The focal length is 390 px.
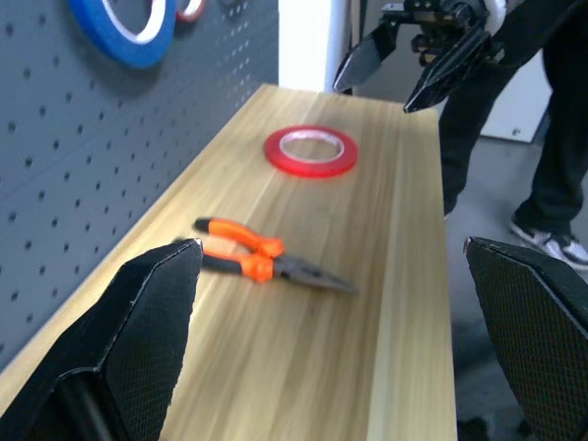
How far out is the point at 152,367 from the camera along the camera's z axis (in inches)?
2.81

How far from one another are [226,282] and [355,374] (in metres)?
0.12

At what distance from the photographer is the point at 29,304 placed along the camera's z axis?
0.27 m

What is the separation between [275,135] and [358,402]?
339 mm

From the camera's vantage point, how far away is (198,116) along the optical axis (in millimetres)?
447

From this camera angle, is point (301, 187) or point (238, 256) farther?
point (301, 187)

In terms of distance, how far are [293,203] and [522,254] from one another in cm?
32.0

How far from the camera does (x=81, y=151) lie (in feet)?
0.92

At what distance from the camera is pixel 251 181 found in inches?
16.65

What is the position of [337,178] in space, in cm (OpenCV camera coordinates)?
(4.9, -4.7, 43.8)

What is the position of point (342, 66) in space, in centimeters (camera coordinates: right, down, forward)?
(4.1, -13.1, 32.6)

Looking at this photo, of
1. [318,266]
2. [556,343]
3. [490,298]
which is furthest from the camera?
[318,266]

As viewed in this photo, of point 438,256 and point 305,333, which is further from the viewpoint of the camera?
point 438,256

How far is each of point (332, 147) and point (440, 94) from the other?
0.20 meters

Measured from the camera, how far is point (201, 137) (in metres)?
0.46

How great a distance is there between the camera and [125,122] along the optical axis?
0.32 meters

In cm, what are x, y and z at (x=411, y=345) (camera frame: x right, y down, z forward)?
(8.5, 9.1, 28.1)

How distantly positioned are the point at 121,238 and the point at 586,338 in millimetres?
352

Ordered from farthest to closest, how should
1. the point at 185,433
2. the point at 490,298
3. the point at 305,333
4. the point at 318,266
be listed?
the point at 318,266 → the point at 305,333 → the point at 185,433 → the point at 490,298

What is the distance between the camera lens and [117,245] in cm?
34.2

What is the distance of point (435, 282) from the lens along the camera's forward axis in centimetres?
32.7

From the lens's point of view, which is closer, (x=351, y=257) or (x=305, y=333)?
(x=305, y=333)

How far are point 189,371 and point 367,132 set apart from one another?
388 millimetres
